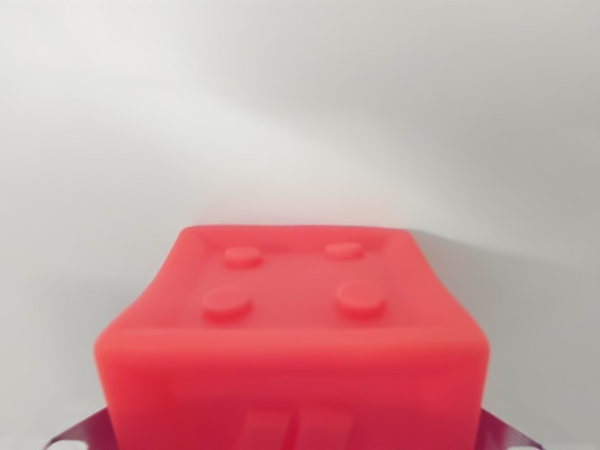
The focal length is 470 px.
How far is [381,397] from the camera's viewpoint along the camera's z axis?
0.068 m

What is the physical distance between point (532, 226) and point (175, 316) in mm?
82

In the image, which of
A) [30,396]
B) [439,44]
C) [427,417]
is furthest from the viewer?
[30,396]

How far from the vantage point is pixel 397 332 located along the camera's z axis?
6.8 cm

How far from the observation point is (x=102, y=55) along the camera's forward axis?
100 millimetres

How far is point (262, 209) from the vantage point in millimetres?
109

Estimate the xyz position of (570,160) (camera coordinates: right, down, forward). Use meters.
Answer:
(0.058, -0.015, 0.105)

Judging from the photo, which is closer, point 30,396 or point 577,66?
point 577,66

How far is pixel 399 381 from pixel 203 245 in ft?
0.165

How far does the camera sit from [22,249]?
113 millimetres

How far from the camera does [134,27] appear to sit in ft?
0.322

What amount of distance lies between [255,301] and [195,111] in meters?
0.048

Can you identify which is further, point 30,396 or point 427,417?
point 30,396

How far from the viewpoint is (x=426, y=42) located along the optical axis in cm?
9.8

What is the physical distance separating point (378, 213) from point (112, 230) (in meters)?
0.062

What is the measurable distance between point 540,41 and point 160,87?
8.0cm

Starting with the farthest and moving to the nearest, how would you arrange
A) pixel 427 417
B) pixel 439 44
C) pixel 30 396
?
pixel 30 396
pixel 439 44
pixel 427 417

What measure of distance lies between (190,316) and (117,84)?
0.058 metres

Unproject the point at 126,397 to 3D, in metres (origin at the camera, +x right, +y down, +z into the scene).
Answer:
(-0.025, 0.024, 0.067)

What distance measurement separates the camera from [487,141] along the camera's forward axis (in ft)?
0.342

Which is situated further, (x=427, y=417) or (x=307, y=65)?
(x=307, y=65)

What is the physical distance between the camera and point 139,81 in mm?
101

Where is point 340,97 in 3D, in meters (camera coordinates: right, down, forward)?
(0.007, -0.028, 0.102)
